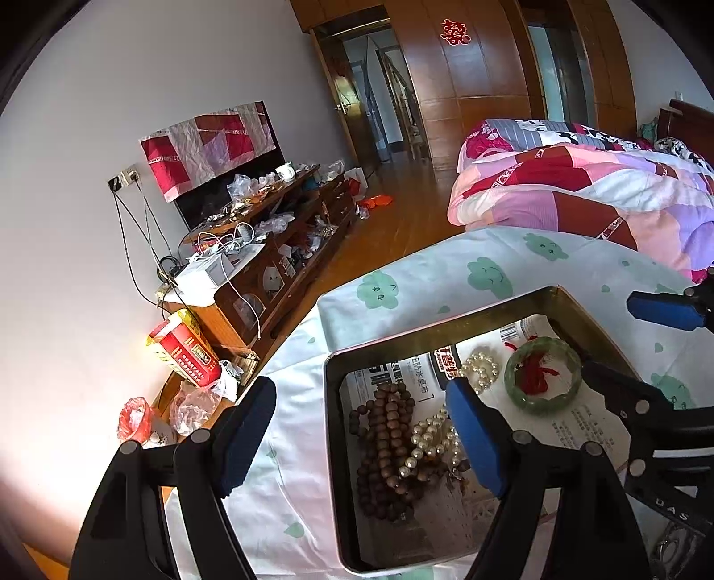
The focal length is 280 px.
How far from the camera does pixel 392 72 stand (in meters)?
2.95

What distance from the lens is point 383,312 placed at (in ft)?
0.88

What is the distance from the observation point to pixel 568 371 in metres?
0.16

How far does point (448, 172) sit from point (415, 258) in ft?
9.51

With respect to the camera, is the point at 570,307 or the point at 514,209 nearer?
the point at 570,307

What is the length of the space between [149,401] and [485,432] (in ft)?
4.83

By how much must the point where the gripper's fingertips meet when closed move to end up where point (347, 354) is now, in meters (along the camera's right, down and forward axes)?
(-0.008, -0.001, 0.067)

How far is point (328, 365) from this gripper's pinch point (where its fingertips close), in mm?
63

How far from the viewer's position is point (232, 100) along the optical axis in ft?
4.20

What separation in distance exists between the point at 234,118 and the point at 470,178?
1321 mm

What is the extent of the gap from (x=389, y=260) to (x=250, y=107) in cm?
132.0

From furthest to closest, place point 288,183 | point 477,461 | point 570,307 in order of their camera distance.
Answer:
1. point 288,183
2. point 570,307
3. point 477,461

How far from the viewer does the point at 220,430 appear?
0.238ft

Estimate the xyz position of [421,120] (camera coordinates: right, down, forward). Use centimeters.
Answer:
(66.6, -202.1, 241.1)

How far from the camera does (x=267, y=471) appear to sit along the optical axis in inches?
6.66

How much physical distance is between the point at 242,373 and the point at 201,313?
31.3cm

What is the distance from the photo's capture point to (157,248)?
102.9cm

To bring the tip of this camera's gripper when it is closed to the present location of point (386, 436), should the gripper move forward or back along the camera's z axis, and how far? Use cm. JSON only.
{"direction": "forward", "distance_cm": 2.7}

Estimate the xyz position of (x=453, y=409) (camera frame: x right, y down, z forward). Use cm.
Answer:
(3.8, 4.1, 10.1)

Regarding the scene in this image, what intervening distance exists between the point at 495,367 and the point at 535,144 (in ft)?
3.82

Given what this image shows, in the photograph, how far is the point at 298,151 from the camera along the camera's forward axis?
1.95 m

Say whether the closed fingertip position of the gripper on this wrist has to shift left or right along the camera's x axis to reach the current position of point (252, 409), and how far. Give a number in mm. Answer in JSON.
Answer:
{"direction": "left", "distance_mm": 38}

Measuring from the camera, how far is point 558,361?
171 millimetres

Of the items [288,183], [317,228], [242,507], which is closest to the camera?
[242,507]

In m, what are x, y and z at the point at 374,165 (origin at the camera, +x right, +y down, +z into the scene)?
(0.191, -1.887, 3.299)

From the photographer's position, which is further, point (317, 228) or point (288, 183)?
point (317, 228)

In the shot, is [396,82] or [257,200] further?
[396,82]
